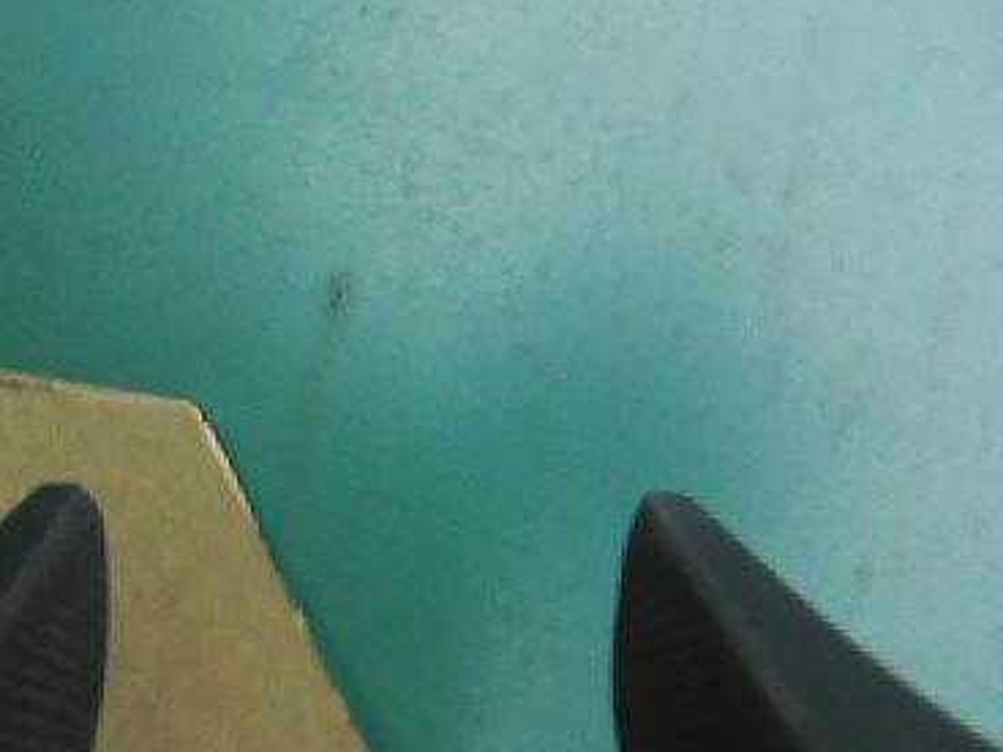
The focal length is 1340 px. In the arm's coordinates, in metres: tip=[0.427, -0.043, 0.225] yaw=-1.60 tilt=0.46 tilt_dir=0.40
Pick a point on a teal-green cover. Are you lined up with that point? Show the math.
Teal-green cover: pixel (701, 50)
Spot straight below the gripper: (496, 433)
Gap right in the picture: about 0.039 m
Gap up in the picture: about 0.076 m
Picture right, in the arm's axes = (cos(yaw), sin(yaw)) = (cos(-1.60), sin(-1.60)) = (-0.029, -1.000)
Picture up, in the arm's axes = (-sin(yaw), cos(yaw)) = (1.000, -0.029)
Move = gap right * picture right + gap up * picture up = 0.039 * (-0.029, -1.000) + 0.076 * (1.000, -0.029) = (0.075, -0.041) m
New position = tip + move = (0.427, -0.043) + (0.075, -0.041) = (0.502, -0.084) m
Length of the move = sqrt(0.075^2 + (-0.041)^2) = 0.085 m
Lined up (within 0.02 m)? 0.085 >= 0.02, so no
